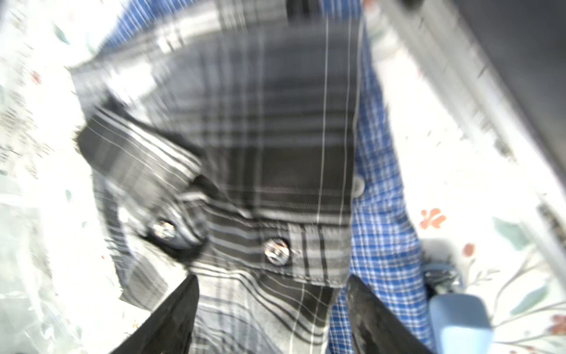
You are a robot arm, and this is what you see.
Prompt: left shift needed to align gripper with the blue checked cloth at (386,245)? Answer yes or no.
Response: No

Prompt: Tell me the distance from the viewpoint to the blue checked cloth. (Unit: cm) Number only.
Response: 14.3

